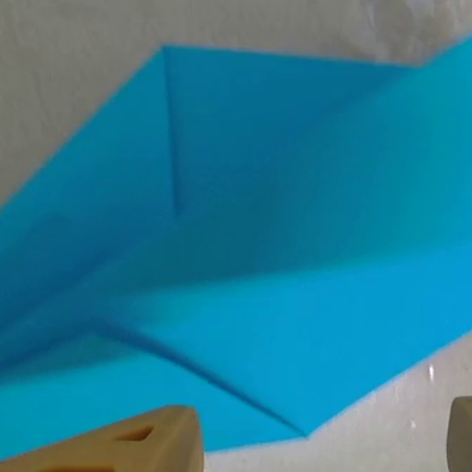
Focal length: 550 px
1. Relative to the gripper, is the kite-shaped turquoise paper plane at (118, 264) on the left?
yes
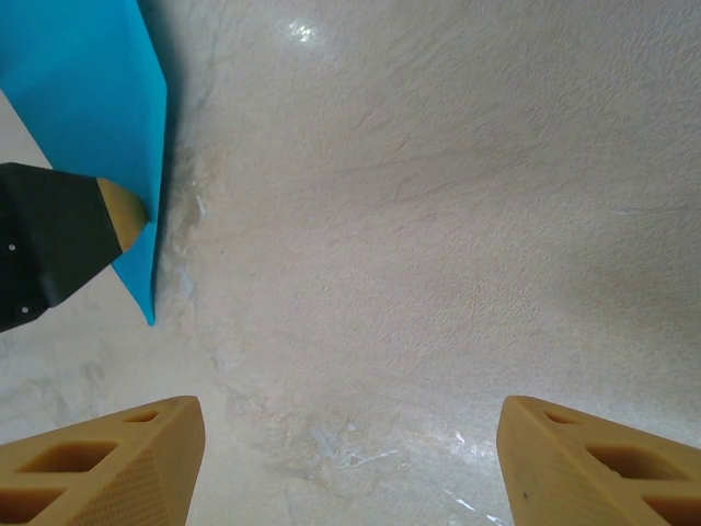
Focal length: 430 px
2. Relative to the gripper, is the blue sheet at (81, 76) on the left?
yes
